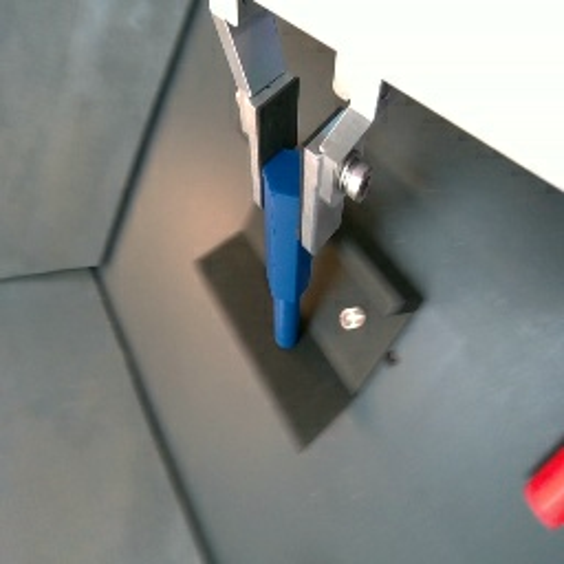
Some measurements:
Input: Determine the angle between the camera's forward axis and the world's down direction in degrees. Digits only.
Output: 36
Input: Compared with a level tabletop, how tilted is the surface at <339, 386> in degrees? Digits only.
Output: 50
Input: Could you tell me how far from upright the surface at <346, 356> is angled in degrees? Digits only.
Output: 90
